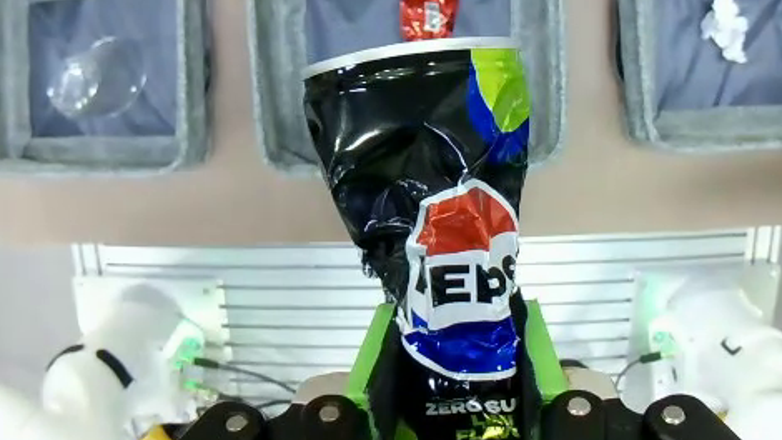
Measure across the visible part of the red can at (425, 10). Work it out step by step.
Real size ≈ 5.3 cm
Edge pixels: (401, 10), (456, 10)
Size in the image = 456 − 401 = 55 px
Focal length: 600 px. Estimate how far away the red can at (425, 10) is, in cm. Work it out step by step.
Depth = focal length × real size / size in the image = 600 × 5.3 / 55 = 57.8 cm
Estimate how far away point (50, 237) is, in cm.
65.0
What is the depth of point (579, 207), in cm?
63.7
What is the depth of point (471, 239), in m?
0.124
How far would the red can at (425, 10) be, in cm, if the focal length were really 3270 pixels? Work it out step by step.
Depth = focal length × real size / size in the image = 3270 × 5.3 / 55 = 315.1 cm
